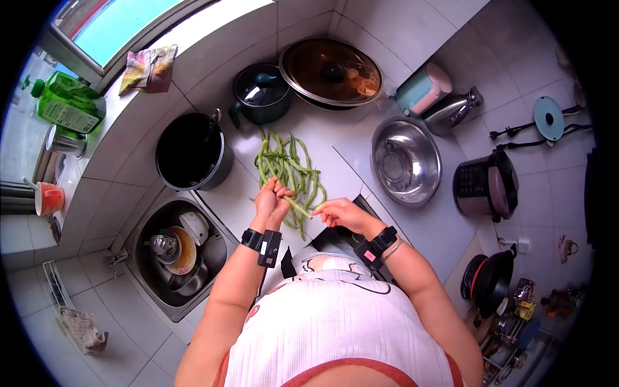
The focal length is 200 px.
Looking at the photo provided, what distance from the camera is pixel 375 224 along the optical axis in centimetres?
39.2

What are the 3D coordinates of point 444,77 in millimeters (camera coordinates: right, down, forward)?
(518, -433, 458)

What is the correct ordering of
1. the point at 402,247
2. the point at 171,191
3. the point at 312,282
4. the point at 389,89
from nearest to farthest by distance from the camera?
the point at 312,282 < the point at 402,247 < the point at 389,89 < the point at 171,191

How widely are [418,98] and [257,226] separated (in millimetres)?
689

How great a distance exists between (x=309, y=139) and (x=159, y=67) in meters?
0.50

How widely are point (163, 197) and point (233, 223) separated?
0.934 feet

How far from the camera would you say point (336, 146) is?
65.4cm

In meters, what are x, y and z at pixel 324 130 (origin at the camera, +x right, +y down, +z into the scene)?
(0.088, -0.232, 0.641)

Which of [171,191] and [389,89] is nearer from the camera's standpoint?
[389,89]

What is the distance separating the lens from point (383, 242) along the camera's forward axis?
1.218ft

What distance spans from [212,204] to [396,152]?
68.6cm

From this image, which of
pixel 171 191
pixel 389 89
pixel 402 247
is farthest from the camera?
pixel 171 191

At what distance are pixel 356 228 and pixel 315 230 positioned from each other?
0.780ft

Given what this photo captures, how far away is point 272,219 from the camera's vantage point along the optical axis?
0.40 m

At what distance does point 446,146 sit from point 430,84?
0.31m

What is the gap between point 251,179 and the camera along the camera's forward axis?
616mm

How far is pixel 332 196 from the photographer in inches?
25.76

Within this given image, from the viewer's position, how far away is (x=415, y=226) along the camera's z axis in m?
0.65

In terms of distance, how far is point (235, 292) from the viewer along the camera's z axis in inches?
12.79

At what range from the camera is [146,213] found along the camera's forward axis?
57.4 cm

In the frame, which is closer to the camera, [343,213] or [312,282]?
[312,282]

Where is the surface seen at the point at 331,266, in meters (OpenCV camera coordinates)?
(0.074, 0.154, 0.428)
